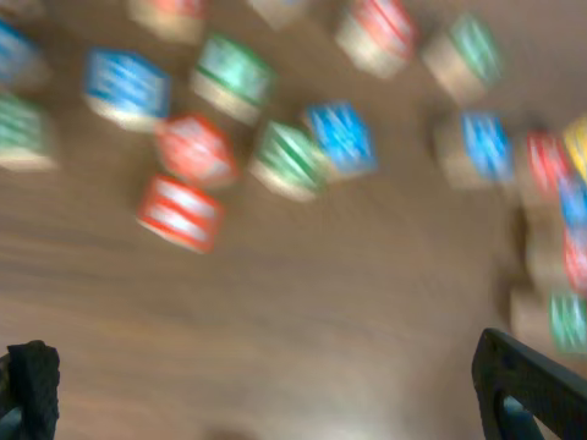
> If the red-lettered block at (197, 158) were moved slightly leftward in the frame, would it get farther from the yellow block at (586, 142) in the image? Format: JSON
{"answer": "yes"}
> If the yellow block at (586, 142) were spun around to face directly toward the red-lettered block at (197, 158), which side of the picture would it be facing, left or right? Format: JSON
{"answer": "left"}
